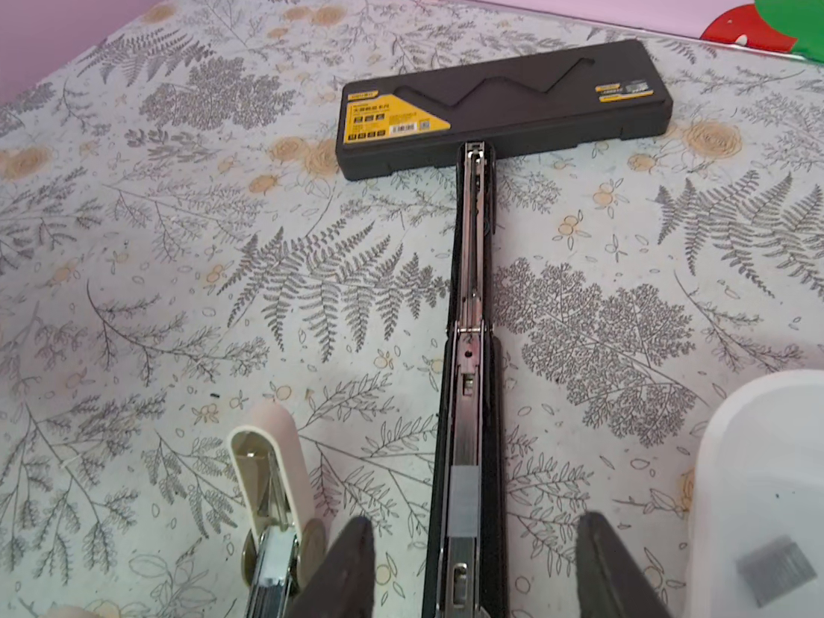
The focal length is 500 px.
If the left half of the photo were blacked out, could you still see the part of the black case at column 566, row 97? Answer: Yes.
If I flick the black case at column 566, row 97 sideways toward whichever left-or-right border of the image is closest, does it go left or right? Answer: Right.
